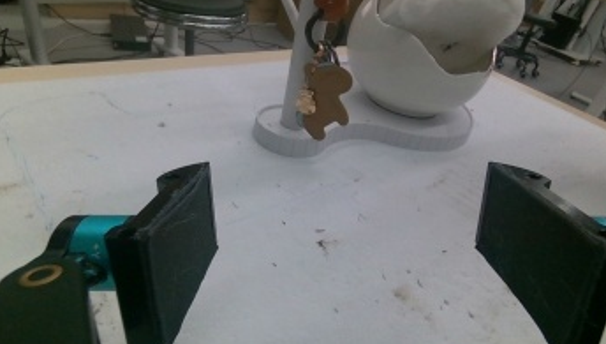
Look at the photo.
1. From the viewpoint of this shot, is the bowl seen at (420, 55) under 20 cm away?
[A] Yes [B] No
B
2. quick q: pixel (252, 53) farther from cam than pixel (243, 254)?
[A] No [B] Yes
B
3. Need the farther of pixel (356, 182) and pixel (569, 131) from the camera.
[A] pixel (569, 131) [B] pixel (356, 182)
A
